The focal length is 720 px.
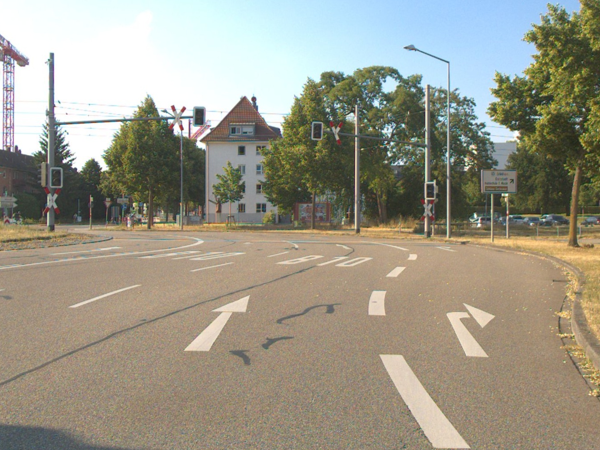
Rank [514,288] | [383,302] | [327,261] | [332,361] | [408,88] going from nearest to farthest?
[332,361], [383,302], [514,288], [327,261], [408,88]

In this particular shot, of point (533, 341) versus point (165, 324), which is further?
point (165, 324)

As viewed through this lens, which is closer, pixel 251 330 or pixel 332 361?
pixel 332 361

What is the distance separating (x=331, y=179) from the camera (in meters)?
54.6

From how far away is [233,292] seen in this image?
13.0 metres

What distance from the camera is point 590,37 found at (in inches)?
741

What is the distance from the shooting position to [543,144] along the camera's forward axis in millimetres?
29693

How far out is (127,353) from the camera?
24.9ft

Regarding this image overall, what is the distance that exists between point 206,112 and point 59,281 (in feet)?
79.4

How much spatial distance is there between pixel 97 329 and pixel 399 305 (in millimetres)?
4832

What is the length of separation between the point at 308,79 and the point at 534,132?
28.9 metres

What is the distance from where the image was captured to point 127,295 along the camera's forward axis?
12263 mm

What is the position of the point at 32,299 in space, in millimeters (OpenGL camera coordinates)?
(-4341, -1153, -11587)

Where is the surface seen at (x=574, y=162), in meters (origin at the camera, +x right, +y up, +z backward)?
(11.91, 2.62, -31.21)

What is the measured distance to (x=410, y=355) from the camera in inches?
306

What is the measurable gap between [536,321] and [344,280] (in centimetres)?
550

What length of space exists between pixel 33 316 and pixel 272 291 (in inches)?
183

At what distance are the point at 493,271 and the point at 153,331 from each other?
1157 cm

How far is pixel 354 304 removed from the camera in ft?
38.1

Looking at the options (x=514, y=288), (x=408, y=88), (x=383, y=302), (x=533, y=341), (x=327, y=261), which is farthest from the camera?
(x=408, y=88)

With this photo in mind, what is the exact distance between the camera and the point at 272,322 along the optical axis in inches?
383

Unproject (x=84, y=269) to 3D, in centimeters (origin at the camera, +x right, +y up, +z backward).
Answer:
(-509, -100, -1694)

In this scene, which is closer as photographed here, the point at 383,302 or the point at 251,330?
the point at 251,330
